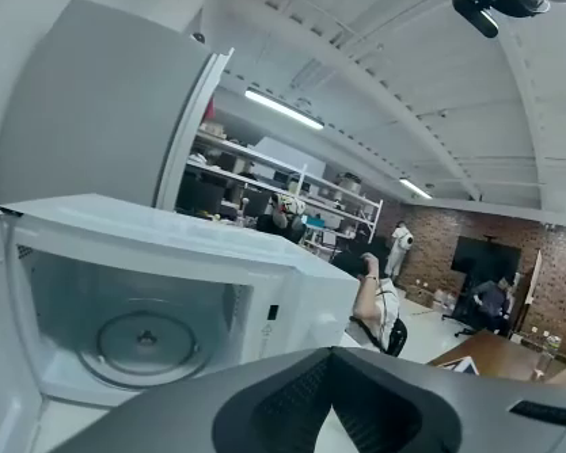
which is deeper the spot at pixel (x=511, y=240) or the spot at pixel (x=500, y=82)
spot at pixel (x=511, y=240)
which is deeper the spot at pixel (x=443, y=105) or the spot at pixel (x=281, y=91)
spot at pixel (x=281, y=91)
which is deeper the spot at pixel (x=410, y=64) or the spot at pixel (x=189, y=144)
spot at pixel (x=410, y=64)
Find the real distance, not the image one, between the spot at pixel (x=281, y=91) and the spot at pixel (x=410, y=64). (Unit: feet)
6.7
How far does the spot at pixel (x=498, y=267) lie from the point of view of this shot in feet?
7.6
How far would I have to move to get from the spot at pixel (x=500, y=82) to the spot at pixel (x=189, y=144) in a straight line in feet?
8.3
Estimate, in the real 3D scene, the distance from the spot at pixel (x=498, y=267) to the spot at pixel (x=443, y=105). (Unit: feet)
9.8
